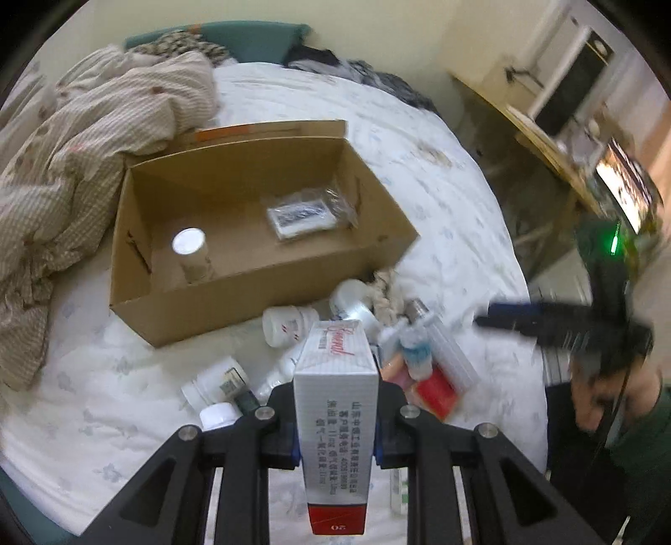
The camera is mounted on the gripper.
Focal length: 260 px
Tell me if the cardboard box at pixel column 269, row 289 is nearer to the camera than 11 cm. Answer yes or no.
No.
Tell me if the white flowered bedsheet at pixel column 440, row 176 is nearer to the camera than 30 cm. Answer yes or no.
No.
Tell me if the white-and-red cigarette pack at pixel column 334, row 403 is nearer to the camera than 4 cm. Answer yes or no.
No.
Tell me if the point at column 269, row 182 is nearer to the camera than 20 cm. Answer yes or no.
No.
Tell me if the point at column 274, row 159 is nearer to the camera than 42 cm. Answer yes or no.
Yes.
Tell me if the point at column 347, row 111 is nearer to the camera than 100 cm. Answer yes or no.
Yes.
